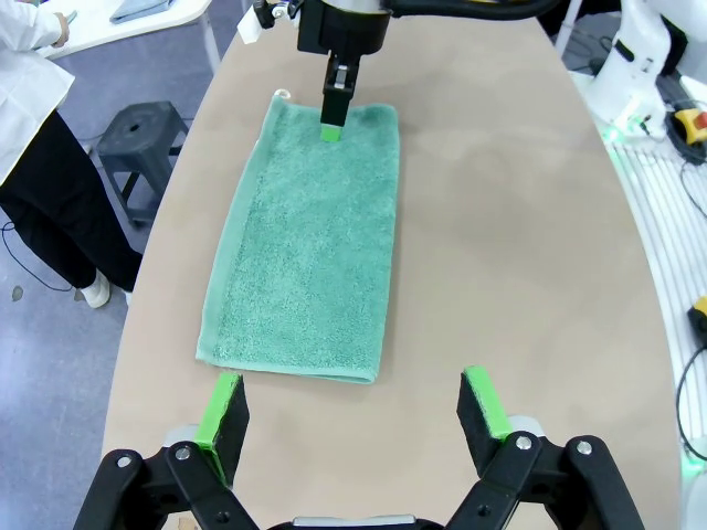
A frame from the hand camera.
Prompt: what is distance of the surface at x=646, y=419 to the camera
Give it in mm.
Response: About 316 millimetres.

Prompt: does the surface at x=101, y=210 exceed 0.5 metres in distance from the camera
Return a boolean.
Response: True

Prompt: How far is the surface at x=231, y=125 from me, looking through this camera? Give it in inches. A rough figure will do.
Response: About 20 inches.

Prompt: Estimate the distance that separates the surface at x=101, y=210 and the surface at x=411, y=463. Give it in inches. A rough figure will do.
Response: About 41 inches.

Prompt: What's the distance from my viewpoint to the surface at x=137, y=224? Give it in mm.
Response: About 1517 millimetres.

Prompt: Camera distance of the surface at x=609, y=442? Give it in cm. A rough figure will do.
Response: About 31 centimetres.

